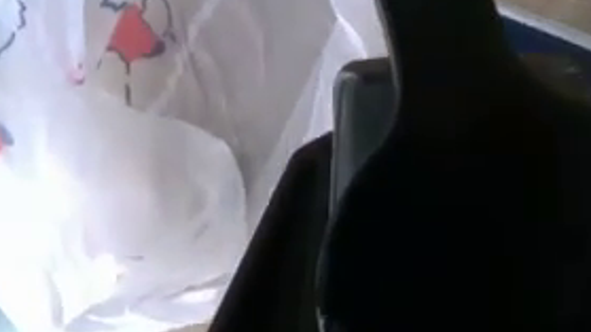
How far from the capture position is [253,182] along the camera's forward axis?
357mm

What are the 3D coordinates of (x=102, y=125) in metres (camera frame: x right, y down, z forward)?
(-0.106, -0.022, 0.408)

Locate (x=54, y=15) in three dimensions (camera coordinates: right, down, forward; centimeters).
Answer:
(-11.5, -7.3, 35.7)

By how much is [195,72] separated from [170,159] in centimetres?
5.2

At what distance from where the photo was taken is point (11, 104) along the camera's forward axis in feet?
1.24

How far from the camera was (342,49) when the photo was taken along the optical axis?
309 millimetres

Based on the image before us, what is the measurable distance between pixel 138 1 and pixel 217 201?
0.12m

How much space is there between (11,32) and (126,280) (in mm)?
135

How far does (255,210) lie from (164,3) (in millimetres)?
142

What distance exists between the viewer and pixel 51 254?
0.38m

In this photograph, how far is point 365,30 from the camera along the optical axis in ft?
0.84

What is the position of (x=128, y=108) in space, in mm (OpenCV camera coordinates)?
(-94, -32, 417)

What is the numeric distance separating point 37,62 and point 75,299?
0.403 ft

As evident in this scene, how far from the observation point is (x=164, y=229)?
1.302ft

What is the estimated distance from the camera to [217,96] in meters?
0.39

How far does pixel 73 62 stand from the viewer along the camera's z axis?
38.3 cm

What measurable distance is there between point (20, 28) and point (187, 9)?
92 millimetres

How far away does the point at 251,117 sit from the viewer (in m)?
0.36
